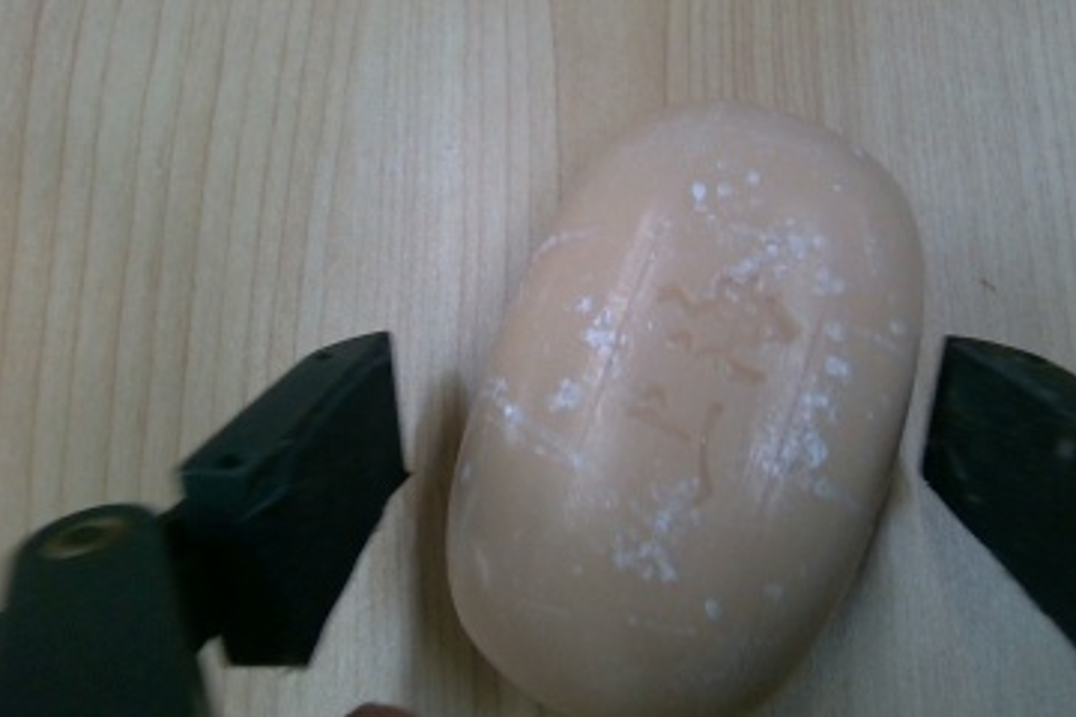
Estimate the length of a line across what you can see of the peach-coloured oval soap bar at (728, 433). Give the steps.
Actual span ≈ 5.1 cm
Edge pixels: (494, 348), (882, 489)
Span in the image = √((882 - 494)² + (489 - 348)²) = 413 px
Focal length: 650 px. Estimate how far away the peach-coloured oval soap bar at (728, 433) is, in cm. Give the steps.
Depth = focal length · actual span / span in the image = 650 · 5.1 / 413 = 8.0 cm
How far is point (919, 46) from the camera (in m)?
0.120
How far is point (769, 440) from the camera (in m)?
0.074
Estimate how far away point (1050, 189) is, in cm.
11.5
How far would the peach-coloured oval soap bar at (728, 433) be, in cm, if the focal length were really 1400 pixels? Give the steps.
Depth = focal length · actual span / span in the image = 1400 · 5.1 / 413 = 17.3 cm
